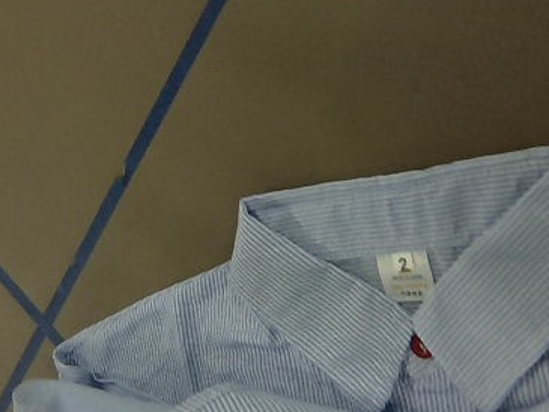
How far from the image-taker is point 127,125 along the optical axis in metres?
0.406

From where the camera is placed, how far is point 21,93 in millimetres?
447

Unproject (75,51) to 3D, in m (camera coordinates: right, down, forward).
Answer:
(-0.122, -0.095, 0.419)

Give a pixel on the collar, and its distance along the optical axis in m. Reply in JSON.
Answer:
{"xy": [301, 277], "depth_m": 0.354}

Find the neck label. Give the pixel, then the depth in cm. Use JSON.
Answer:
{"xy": [405, 274], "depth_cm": 33.6}

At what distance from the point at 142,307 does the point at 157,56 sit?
5.78 inches

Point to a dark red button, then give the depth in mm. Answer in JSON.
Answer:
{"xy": [420, 343], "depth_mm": 337}

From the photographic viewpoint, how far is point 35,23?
432 millimetres

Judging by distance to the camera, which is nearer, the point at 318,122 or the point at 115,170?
the point at 318,122

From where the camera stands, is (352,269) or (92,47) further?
(92,47)

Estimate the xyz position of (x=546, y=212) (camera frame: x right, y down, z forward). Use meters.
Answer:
(0.113, 0.003, 0.295)

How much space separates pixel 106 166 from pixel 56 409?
0.164 meters

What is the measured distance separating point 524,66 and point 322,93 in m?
0.094

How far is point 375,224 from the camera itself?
339 mm

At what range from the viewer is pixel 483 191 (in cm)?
31.0

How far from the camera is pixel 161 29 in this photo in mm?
385

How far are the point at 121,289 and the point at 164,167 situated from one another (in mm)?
84

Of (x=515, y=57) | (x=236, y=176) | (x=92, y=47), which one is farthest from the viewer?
(x=92, y=47)

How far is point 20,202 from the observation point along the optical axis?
459 mm

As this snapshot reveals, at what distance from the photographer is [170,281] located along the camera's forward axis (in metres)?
0.405
